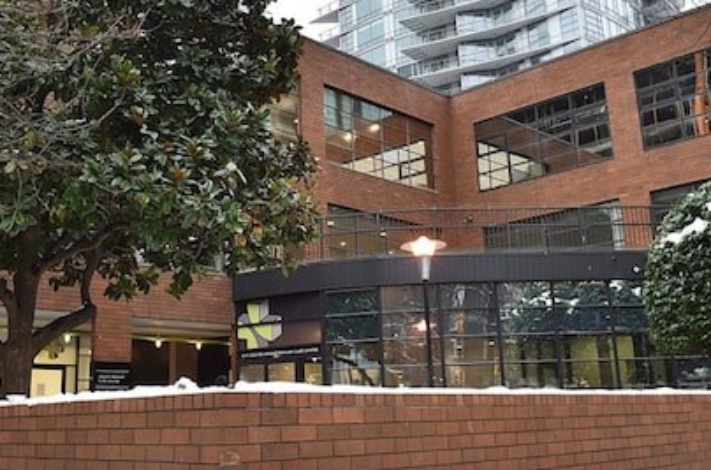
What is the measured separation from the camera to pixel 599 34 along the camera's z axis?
77.3 m

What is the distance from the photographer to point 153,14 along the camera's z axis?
10.3m

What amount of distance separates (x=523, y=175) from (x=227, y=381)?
1180 centimetres

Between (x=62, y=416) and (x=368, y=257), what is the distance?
14164 millimetres

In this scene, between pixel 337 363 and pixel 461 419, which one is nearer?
pixel 461 419

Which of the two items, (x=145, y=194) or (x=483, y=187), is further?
(x=483, y=187)

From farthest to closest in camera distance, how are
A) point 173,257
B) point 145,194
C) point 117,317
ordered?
point 117,317, point 173,257, point 145,194

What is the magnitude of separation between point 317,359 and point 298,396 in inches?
583

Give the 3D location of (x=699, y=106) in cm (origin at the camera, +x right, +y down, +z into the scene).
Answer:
(984, -370, 2471)

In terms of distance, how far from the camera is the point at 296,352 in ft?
68.4

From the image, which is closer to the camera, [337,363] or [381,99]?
[337,363]

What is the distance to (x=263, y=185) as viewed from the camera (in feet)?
34.4

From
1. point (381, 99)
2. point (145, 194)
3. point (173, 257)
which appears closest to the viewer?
point (145, 194)

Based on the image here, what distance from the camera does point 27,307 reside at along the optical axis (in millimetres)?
10711

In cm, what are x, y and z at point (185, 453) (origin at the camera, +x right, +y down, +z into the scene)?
(-112, 143, 558)

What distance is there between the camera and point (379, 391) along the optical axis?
256 inches

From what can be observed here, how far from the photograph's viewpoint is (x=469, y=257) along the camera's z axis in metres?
20.6

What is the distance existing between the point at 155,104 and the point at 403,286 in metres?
11.6

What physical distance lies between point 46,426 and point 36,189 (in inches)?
99.7

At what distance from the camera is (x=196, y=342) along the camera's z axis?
25797mm

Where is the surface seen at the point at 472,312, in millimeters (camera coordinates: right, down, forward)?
(2788, 1843, 20584)

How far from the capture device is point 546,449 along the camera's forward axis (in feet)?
24.9

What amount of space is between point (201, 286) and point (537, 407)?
15.1 m
